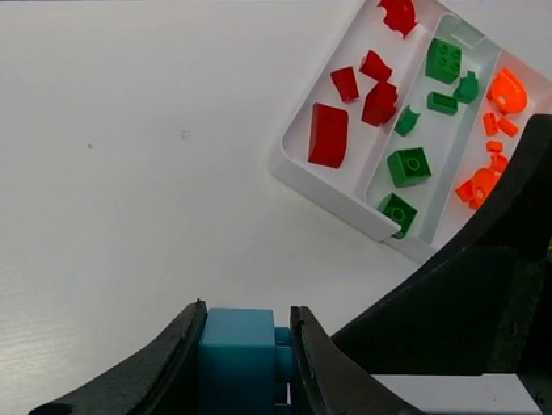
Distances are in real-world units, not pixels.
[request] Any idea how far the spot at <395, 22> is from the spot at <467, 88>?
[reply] approx. 10.6 centimetres
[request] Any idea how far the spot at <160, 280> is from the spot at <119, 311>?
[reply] approx. 4.2 centimetres
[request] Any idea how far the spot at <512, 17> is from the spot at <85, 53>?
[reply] approx. 50.6 centimetres
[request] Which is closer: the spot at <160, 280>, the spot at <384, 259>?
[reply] the spot at <160, 280>
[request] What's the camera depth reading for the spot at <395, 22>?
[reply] approx. 57.8 centimetres
